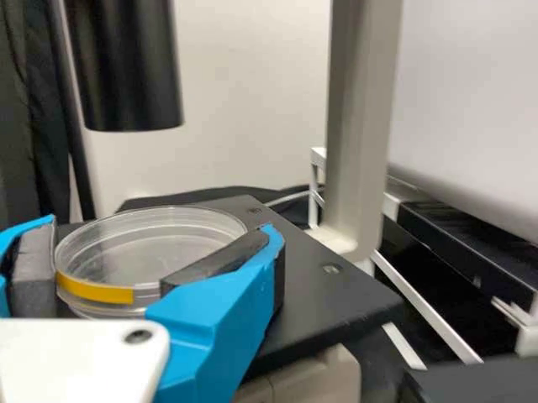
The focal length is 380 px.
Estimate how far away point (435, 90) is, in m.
0.338
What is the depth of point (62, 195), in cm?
85.5
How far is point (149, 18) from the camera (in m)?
0.152
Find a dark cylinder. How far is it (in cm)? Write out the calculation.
Pixel: (122, 38)
Edges: (76, 68), (174, 58)
Size in pixels = √((174 − 76)² + (68 − 58)²) = 99 px
True size ≈ 4.1 cm
Distance from the camera = focal length × true size ÷ size in pixels = 380 × 4.1 ÷ 99 = 15.7 cm
